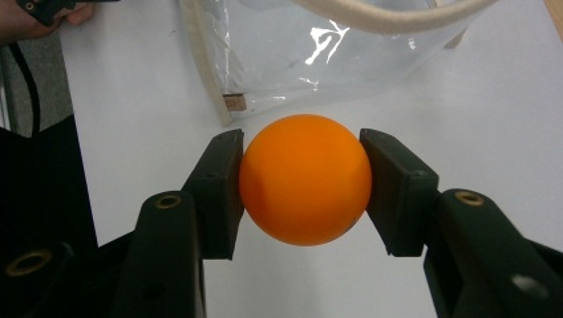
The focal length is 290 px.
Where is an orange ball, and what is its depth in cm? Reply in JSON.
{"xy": [304, 179], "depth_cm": 8.7}
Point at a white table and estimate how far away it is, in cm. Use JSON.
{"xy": [465, 119], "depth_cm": 27.1}
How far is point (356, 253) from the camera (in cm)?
27.1
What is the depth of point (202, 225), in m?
0.081
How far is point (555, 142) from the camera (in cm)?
26.1
